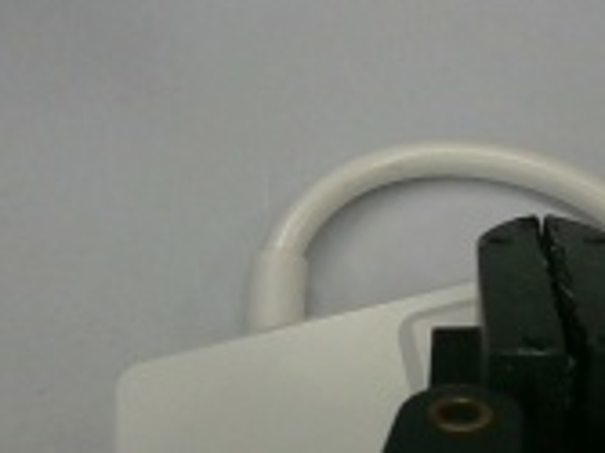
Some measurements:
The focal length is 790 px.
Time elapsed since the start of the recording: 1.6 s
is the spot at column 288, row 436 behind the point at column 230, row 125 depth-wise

No.

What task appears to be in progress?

The gripper appears to be positioned at a white corded device, possibly in order to handle it.

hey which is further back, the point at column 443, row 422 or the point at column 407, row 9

The point at column 407, row 9.

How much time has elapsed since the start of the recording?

1.6 seconds

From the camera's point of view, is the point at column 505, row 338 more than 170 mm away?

No.

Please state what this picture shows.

The picture shows a black gripper in front of a white, round-cornered object with a curved white cord, on a plain grey surface.

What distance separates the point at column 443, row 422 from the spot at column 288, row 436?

43 mm.

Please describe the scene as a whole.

A white object with rounded corners lies at the bottom of the view, and a thick white cord rises from its edge and curves towards the right. A black gripper with a small brass-coloured ring covers part of the object at the lower right. The background is a plain, pale grey surface.

